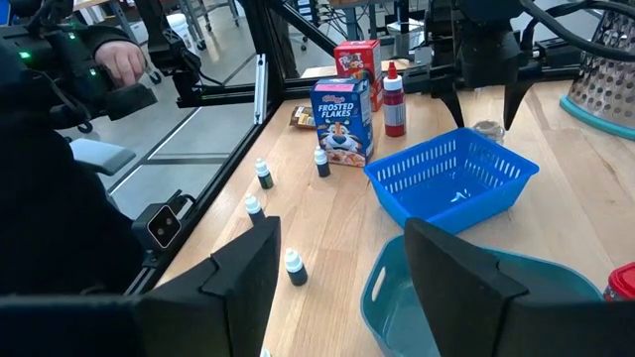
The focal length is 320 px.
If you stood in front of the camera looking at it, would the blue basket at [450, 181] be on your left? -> Yes.
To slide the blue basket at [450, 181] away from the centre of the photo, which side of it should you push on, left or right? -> Left.
